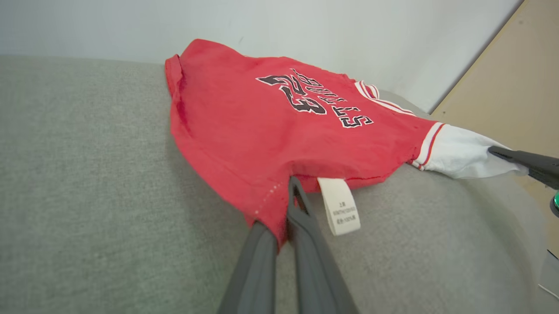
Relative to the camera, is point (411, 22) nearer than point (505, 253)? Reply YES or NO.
NO
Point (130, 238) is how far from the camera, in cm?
~11.1 centimeters
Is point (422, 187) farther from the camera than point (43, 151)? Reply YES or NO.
YES
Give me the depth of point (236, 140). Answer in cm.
~17.4 centimeters
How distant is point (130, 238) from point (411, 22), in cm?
~96.8 centimeters
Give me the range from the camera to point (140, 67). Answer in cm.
~25.9 centimeters
